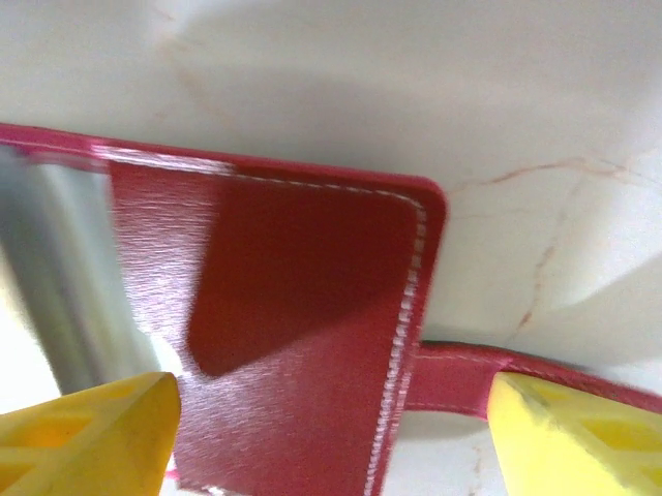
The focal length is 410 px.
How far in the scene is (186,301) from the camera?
0.282 feet

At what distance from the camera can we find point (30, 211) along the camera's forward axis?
0.078m

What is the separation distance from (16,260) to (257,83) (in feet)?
0.206

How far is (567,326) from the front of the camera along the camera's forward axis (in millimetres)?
87

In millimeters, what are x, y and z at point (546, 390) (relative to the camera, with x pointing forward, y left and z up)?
(80, -43, -28)

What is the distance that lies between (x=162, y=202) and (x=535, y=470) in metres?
0.085

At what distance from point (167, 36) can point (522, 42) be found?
5.5 cm

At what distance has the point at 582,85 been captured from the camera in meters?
0.063

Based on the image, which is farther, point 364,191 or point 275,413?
point 275,413

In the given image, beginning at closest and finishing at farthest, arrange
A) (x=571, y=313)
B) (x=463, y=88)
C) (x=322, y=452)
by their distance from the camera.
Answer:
(x=463, y=88)
(x=571, y=313)
(x=322, y=452)

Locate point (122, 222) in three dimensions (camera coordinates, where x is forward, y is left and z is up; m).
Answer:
(0.079, 0.040, 0.005)

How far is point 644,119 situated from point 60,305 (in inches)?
4.69

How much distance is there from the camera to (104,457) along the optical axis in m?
0.065

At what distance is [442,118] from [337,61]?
1.9 cm

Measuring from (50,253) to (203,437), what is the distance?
2.36 inches

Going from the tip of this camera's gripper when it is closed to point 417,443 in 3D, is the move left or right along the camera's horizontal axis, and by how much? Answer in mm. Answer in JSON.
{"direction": "right", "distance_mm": 23}

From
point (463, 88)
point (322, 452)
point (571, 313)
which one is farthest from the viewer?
point (322, 452)

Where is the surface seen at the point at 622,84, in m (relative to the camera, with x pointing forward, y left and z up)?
(0.062, -0.045, 0.025)

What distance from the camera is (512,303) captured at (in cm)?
8.5

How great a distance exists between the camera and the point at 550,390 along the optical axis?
0.080 meters

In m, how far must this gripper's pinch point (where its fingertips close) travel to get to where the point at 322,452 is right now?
0.023

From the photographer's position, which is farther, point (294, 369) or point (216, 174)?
point (294, 369)

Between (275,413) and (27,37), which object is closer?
(27,37)

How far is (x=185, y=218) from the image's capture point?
0.250 ft

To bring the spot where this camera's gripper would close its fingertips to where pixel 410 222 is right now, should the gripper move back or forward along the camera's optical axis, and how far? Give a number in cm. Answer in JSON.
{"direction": "back", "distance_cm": 2.3}

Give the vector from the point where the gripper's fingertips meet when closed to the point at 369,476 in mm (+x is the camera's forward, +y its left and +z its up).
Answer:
(16, -10, -29)

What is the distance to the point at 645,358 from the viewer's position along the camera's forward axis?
3.57 inches
